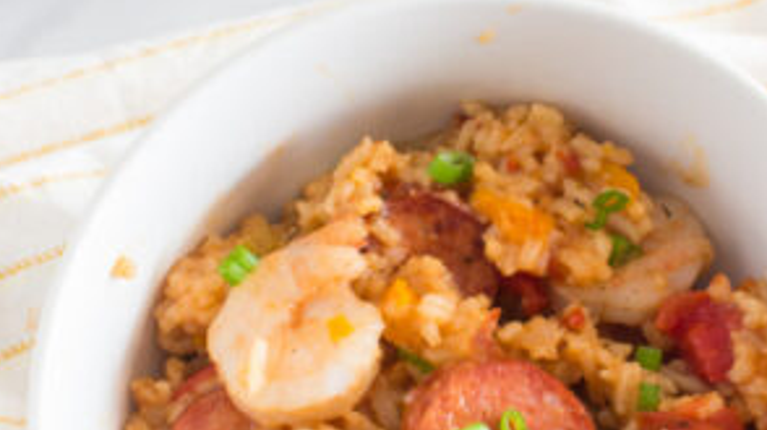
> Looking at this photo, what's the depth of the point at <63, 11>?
Approximately 62.0 centimeters.
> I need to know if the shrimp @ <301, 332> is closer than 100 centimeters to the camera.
Yes.
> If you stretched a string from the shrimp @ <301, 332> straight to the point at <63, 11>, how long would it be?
It's about 20.5 centimeters.
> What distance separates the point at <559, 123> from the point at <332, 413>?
They're about 7.9 centimeters apart.
